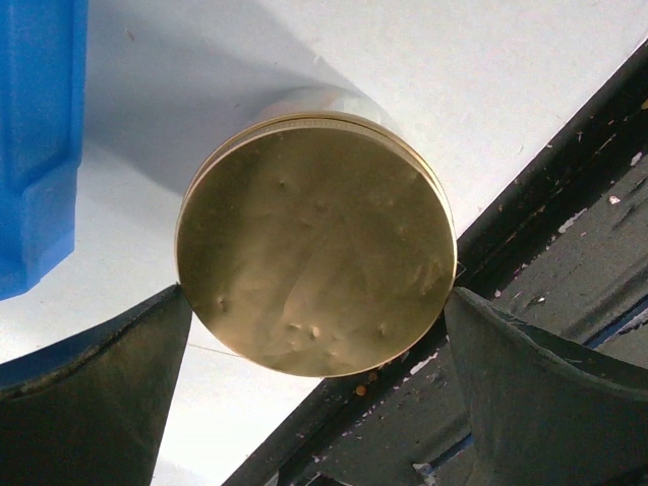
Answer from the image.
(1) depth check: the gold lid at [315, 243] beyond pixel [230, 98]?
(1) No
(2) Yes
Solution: 1
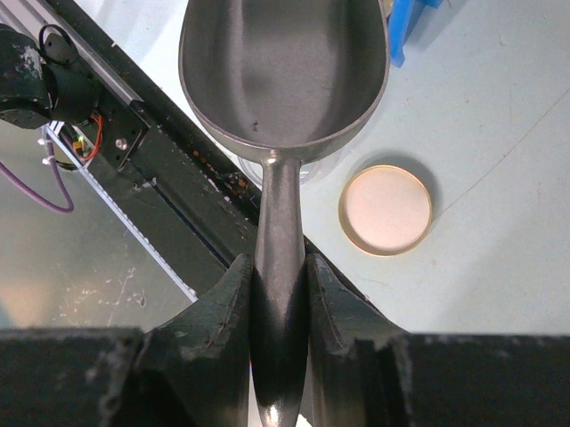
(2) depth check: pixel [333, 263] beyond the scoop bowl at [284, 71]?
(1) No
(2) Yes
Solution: 2
